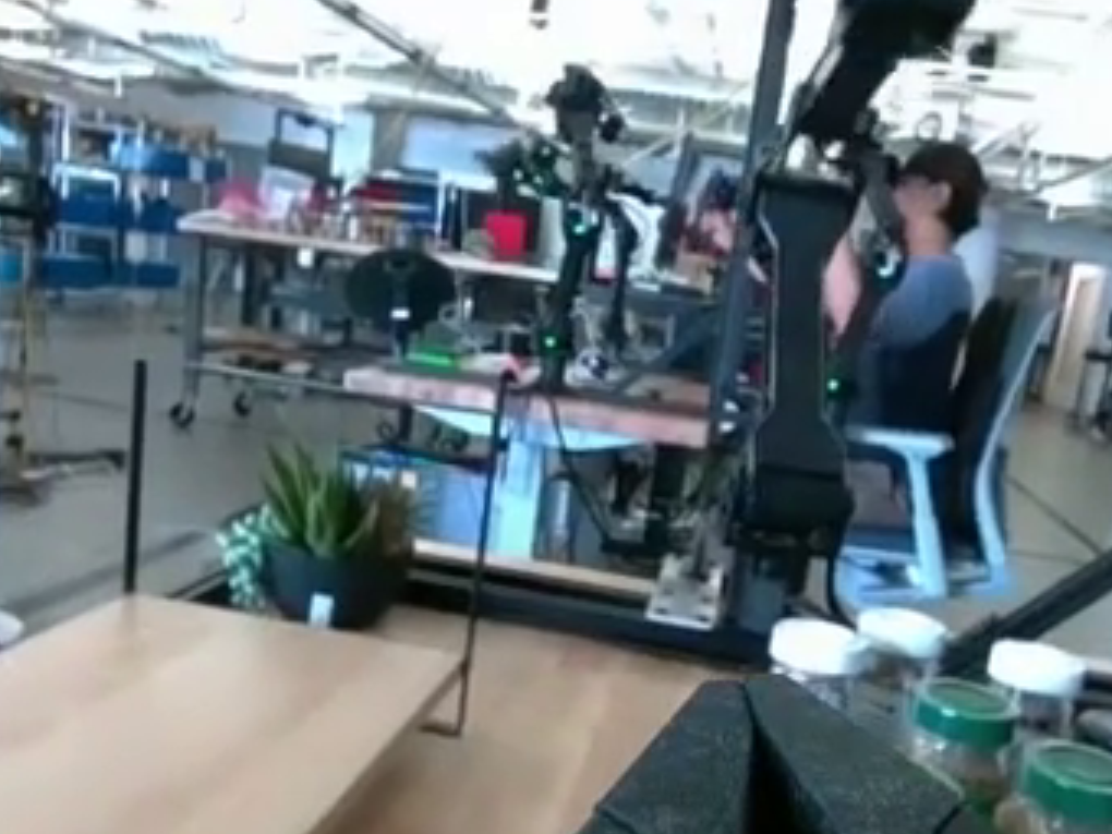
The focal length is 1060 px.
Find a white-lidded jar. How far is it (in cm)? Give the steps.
Location: (1031, 672)
Endpoints: (986, 673), (1077, 699)
Span in pixels = sqrt((1077 - 986)^2 + (699 - 673)^2) = 95 px
True span: about 4.3 cm
Depth = focal length * true span / span in pixels = 1060 * 4.3 / 95 = 48.0 cm
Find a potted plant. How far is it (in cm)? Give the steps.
Location: (335, 518)
Endpoints: (262, 530), (411, 551)
Span in pixels = sqrt((411 - 262)^2 + (551 - 530)^2) = 150 px
True span: about 10.0 cm
Depth = focal length * true span / span in pixels = 1060 * 10.0 / 150 = 70.7 cm
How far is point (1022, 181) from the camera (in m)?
4.354
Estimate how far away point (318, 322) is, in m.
4.286
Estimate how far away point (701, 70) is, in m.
4.137
